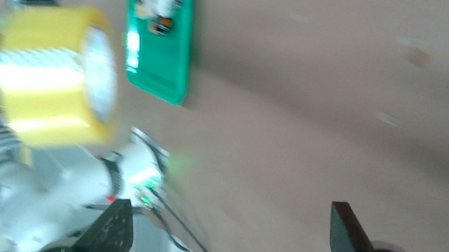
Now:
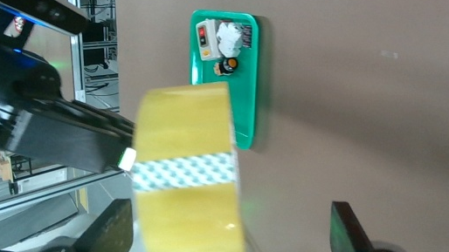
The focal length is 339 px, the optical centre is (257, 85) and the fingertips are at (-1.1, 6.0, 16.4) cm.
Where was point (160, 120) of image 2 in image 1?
[27, 25]
